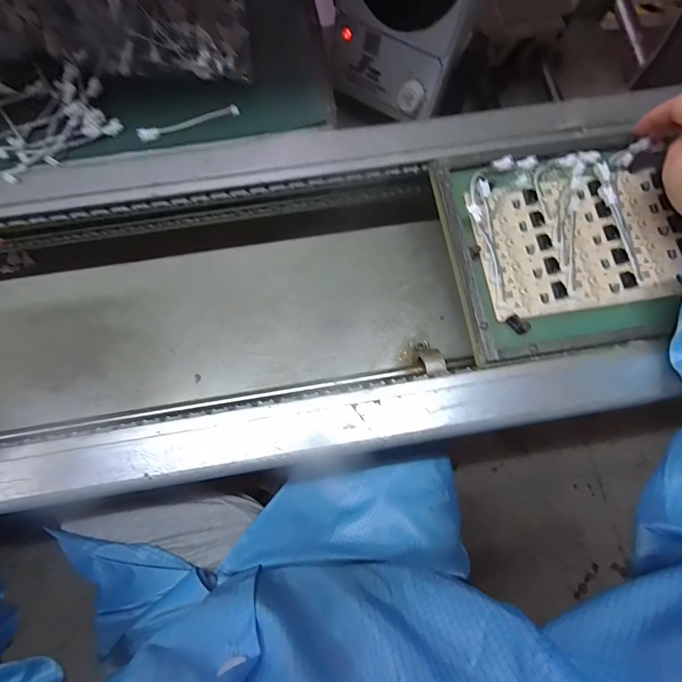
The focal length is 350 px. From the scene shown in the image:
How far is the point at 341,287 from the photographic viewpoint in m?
0.43

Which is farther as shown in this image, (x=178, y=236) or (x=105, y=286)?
(x=178, y=236)

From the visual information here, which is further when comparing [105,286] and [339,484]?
[339,484]

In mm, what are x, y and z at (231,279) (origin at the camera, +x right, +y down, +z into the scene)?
(-130, -73, 423)

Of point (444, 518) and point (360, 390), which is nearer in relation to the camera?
point (360, 390)

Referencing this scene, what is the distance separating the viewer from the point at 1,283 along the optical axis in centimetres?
41.5

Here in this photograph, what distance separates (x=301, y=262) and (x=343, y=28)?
25.6cm

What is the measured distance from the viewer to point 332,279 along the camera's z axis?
0.44 metres

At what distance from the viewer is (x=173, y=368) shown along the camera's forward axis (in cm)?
40.7

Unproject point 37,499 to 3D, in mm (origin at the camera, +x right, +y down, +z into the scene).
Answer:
(-229, 120, 267)

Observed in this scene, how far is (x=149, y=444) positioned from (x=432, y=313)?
12.53 inches

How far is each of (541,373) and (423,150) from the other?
0.24 meters

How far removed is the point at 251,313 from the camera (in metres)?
0.42

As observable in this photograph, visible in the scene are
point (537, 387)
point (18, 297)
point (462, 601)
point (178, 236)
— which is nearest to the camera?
point (462, 601)

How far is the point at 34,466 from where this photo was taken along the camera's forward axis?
0.900 ft

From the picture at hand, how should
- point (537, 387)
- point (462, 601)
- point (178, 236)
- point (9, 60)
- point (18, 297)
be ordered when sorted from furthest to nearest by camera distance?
point (178, 236) > point (18, 297) > point (9, 60) > point (537, 387) > point (462, 601)

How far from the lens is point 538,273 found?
0.32 m

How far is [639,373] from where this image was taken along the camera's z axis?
0.974 ft

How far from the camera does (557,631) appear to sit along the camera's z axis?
0.24 m

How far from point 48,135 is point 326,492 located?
50.2cm

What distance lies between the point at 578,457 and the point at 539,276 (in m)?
0.87

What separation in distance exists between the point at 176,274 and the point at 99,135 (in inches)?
5.89

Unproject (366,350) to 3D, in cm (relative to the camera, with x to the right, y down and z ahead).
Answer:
(3.0, 1.2, 41.4)
